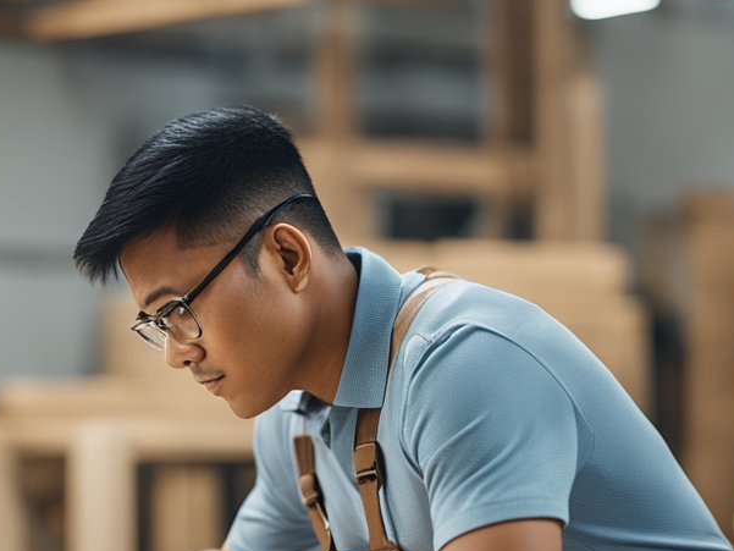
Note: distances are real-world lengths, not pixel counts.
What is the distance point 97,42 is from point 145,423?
8.97 ft

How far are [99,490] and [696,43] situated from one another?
4768 mm

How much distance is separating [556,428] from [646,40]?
7.80m

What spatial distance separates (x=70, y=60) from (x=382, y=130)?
64.8 inches

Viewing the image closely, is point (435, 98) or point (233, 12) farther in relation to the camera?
point (435, 98)

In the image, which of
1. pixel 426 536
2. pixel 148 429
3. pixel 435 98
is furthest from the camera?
pixel 435 98

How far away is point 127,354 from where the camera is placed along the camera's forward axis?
787 cm

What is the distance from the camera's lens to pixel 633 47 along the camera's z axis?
31.6 feet

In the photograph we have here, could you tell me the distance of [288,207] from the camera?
230 cm

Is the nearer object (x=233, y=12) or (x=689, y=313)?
(x=233, y=12)

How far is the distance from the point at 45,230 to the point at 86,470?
243 centimetres

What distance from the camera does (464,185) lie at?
845cm

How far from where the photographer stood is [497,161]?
860 cm

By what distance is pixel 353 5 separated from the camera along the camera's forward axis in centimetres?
863

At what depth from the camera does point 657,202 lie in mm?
9535

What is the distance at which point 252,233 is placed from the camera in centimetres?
225

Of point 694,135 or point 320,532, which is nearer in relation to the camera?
point 320,532

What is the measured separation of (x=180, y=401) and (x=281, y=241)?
15.0 feet

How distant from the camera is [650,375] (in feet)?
29.0

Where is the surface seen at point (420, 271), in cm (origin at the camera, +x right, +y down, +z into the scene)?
(7, 0, 243)

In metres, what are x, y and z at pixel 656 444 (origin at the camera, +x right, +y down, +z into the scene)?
(0.36, 0.21, 2.22)

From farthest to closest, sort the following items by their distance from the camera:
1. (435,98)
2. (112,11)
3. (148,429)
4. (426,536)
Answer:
1. (435,98)
2. (112,11)
3. (148,429)
4. (426,536)

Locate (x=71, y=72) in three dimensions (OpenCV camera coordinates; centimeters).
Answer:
(-143, -98, 856)
